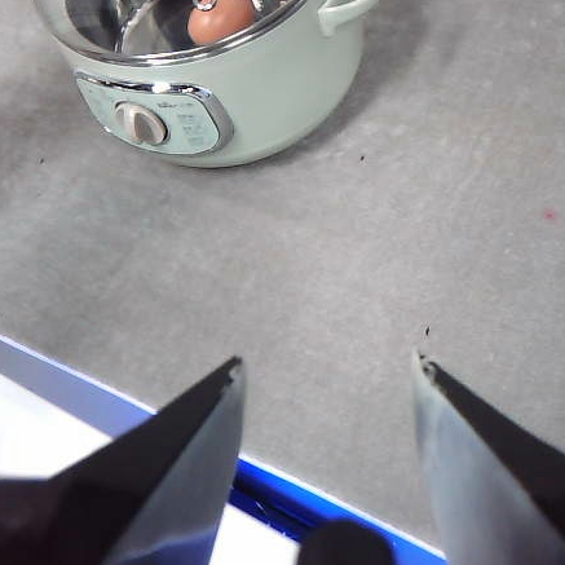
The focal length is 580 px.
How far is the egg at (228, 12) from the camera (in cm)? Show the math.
Real size ≈ 5.8 cm
Edges: (187, 32), (251, 2)
Size in pixels = √((251 - 187)² + (32 - 2)²) = 71 px
Distance from the camera = focal length · real size / size in pixels = 580 · 5.8 / 71 = 47.4 cm
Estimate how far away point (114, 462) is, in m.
0.083
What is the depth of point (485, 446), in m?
0.091
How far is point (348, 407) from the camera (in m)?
0.400
